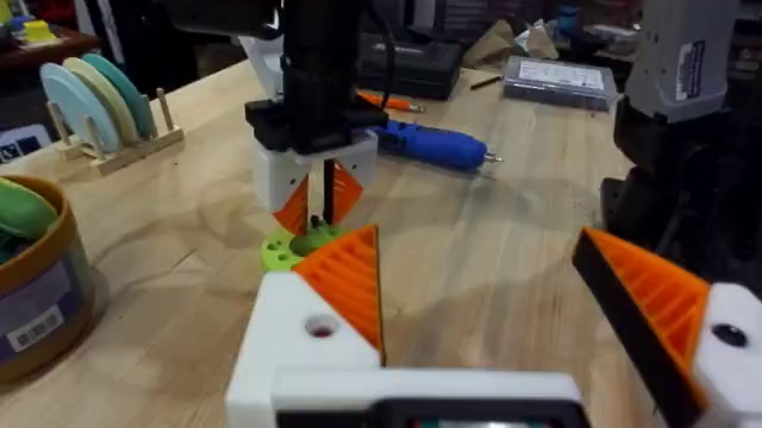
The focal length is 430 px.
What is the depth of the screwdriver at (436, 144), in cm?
54.9
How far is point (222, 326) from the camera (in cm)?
35.0
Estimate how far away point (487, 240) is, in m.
0.456
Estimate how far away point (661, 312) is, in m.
0.159
